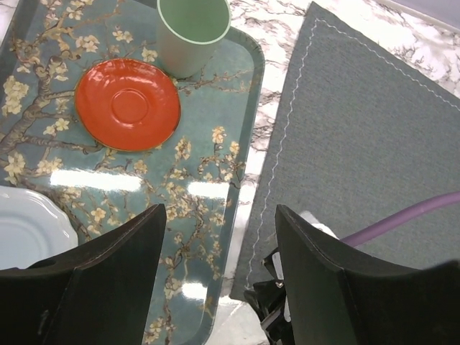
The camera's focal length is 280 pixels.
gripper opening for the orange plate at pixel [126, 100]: 4.7in
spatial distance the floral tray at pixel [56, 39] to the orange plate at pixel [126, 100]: 4.5in
